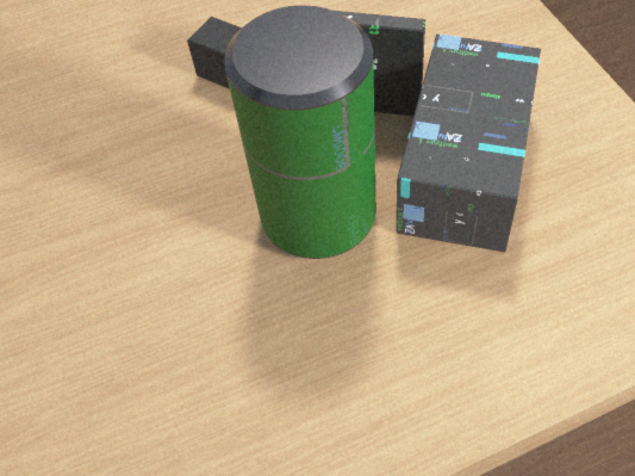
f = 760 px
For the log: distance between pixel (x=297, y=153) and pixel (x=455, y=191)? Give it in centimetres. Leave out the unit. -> 8.8
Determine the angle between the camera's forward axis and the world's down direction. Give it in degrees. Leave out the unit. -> 36
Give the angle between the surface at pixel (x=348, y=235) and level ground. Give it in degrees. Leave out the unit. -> 90
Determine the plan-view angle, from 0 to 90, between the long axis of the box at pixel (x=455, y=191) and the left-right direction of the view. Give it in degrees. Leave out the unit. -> 75
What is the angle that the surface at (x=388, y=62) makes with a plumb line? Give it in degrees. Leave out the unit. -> 0
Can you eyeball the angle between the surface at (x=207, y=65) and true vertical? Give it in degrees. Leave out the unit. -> 0
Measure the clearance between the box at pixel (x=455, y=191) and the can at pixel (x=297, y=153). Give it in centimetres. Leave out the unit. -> 1.3
